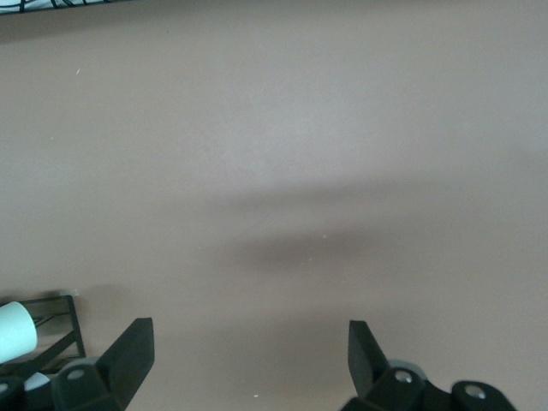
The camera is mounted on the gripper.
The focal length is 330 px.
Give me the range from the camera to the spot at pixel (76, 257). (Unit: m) About 0.541 metres.
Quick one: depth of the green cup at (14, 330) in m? About 0.439 metres.
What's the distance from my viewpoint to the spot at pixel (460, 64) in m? About 0.476 metres.
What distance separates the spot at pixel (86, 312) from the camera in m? About 0.553 metres.
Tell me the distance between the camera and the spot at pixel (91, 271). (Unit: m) About 0.543 metres.
